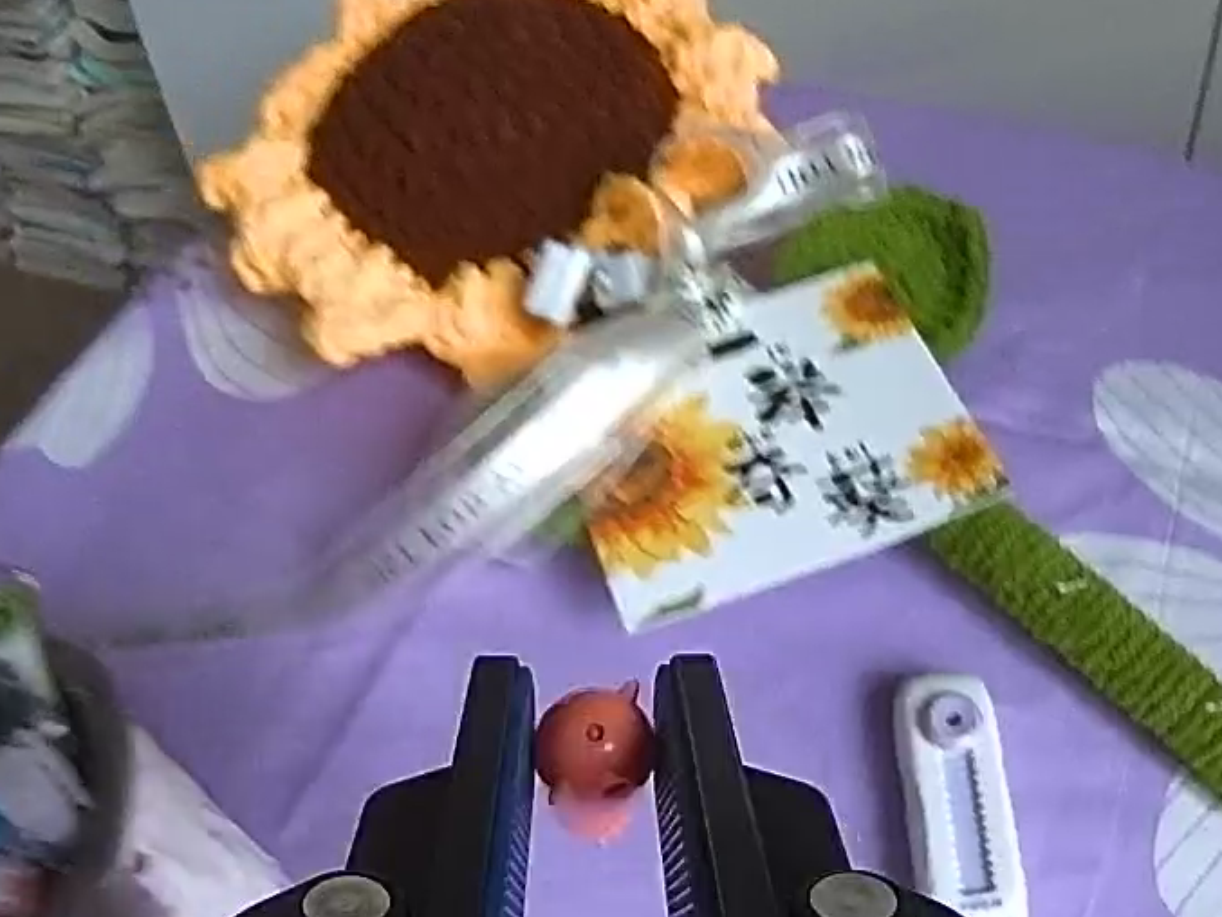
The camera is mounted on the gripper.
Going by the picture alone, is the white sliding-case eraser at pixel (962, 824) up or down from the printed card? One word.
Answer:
Down.
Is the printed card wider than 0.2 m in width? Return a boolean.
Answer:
False
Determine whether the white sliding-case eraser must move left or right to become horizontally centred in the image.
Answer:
Left.
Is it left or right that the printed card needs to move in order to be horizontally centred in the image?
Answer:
Left.
